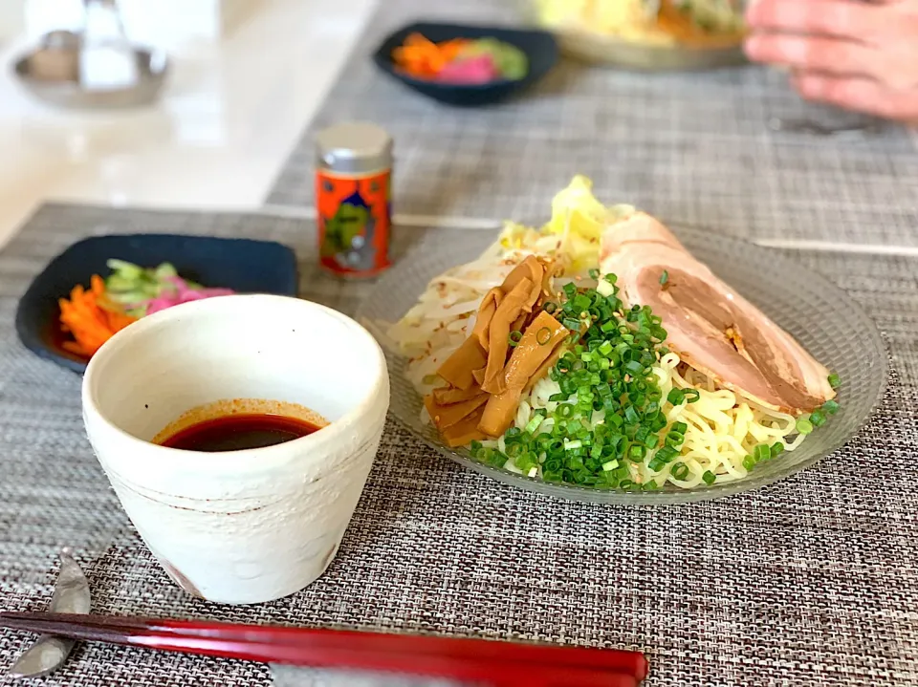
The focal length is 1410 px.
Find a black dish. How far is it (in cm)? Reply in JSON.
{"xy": [148, 253], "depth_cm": 68.3}
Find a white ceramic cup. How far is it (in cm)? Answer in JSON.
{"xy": [251, 487], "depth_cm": 47.8}
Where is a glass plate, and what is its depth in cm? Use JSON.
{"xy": [729, 263], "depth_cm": 68.4}
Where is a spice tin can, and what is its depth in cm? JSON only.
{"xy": [354, 199], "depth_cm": 69.7}
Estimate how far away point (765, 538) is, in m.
0.556
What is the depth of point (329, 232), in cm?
70.5
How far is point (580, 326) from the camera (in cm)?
56.8
